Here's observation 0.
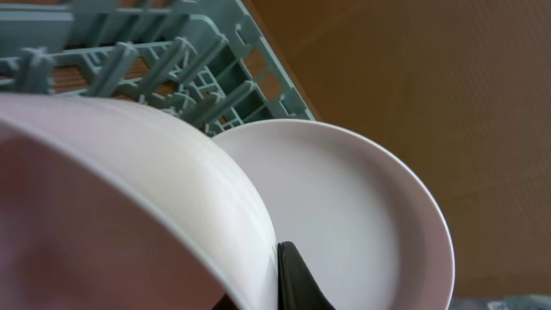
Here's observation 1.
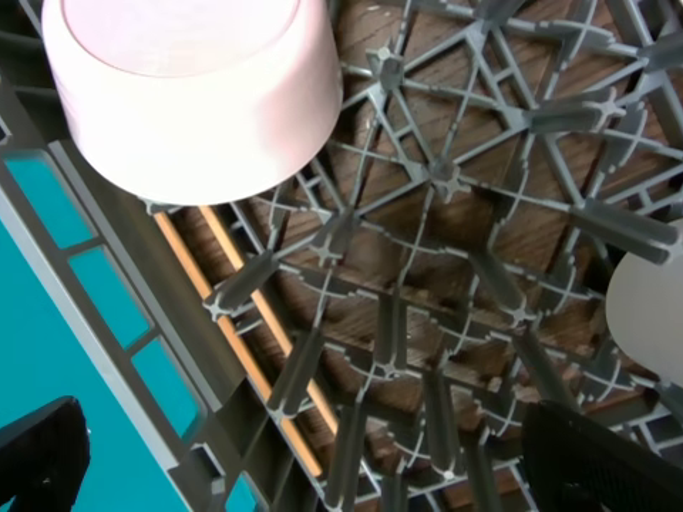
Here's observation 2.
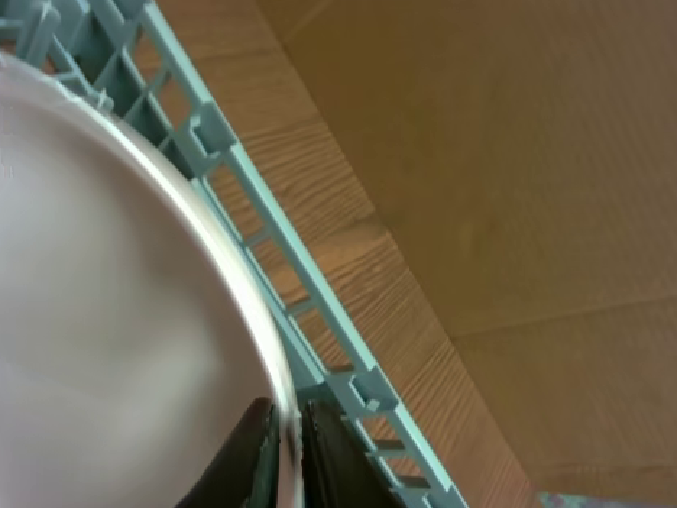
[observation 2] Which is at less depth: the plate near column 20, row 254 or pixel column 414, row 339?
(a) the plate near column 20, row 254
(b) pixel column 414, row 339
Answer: (a) the plate near column 20, row 254
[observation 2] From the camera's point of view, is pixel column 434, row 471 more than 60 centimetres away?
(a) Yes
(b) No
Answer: (b) No
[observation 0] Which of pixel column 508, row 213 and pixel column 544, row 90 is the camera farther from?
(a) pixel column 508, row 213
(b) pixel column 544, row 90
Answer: (a) pixel column 508, row 213
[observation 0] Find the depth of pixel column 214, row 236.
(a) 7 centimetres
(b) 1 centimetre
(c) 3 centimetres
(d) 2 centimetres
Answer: (a) 7 centimetres
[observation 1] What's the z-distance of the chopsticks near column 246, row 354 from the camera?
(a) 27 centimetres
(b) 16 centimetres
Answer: (a) 27 centimetres
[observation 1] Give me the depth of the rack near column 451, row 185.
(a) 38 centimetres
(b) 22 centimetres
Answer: (b) 22 centimetres
